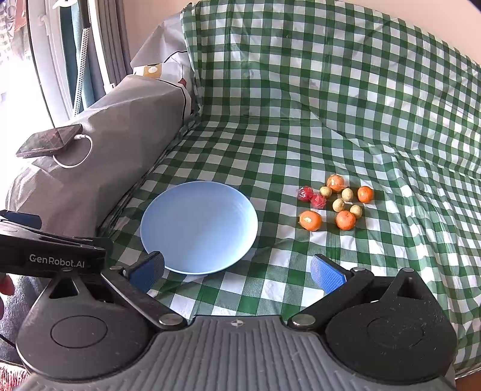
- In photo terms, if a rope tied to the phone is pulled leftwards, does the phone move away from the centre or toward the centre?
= away from the centre
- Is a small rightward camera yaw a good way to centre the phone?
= no
